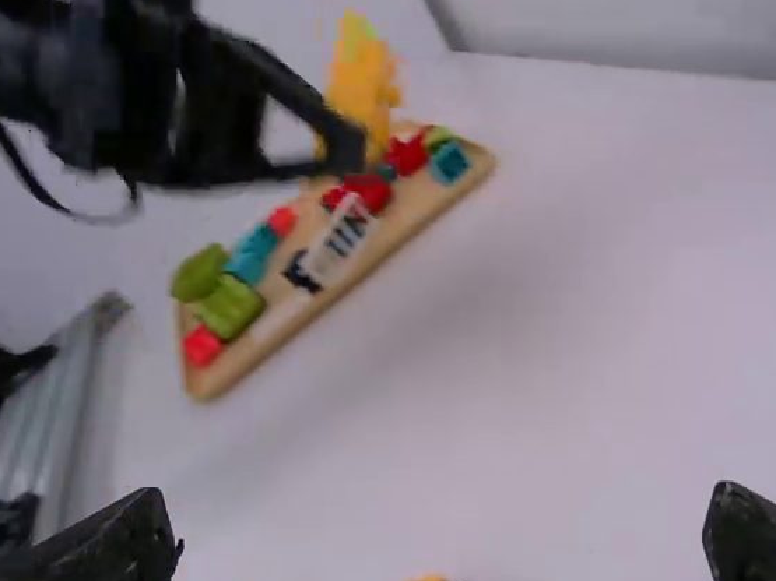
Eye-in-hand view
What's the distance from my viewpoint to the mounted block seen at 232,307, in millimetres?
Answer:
550
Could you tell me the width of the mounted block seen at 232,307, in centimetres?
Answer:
5.7
